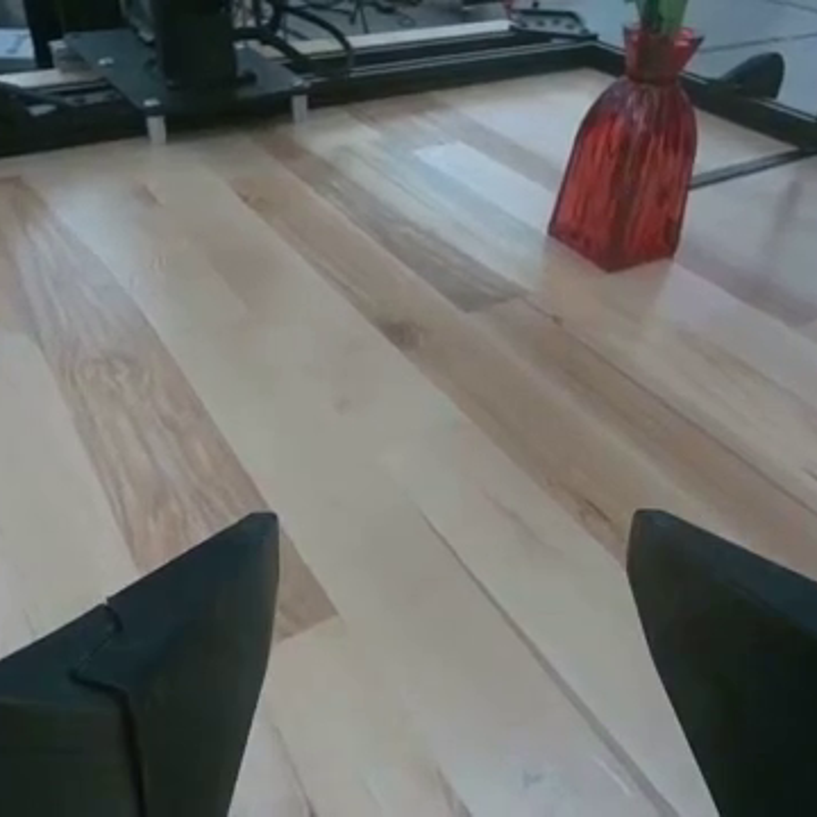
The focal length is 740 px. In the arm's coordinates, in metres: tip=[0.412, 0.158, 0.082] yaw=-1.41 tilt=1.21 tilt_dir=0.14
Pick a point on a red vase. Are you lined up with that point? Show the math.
Red vase: pixel (634, 148)
Spot straight below the gripper: (408, 810)
Offset right in the picture ≈ 0.112 m
Offset up in the picture ≈ 0.285 m
Picture right, in the arm's axes = (cos(yaw), sin(yaw)) = (cos(-1.41), sin(-1.41)) = (0.160, -0.987)
Picture up, in the arm's axes = (-sin(yaw), cos(yaw)) = (0.987, 0.160)
Move = offset right × picture right + offset up × picture up = 0.112 × (0.160, -0.987) + 0.285 × (0.987, 0.160) = (0.299, -0.065) m
Target = tip + move = (0.412, 0.158) + (0.299, -0.065) = (0.711, 0.093) m
Distance to move = √(0.299² + (-0.065)²) = 0.306 m
Lined up (within 0.02 m)? 0.306 ≥ 0.02, so no
